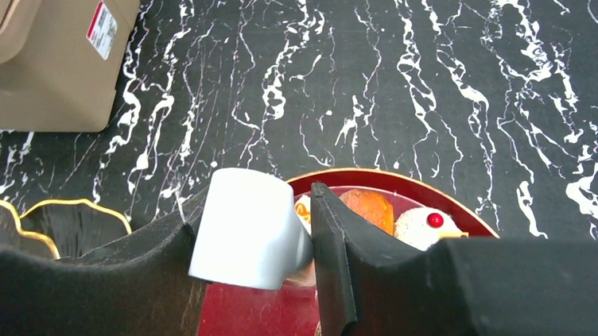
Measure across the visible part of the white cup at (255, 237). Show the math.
True size ≈ 3.1 cm
Opposite edges: (244, 286), (271, 175)
Size in the image = √((271 − 244)² + (286 − 175)²) = 114 px
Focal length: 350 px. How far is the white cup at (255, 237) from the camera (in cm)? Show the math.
Depth = focal length × true size / size in the image = 350 × 3.1 / 114 = 9.5 cm
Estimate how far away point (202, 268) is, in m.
0.09
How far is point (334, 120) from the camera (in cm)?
37.6
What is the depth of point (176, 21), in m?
0.45
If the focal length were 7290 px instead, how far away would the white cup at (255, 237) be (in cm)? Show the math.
Depth = focal length × true size / size in the image = 7290 × 3.1 / 114 = 198.2 cm
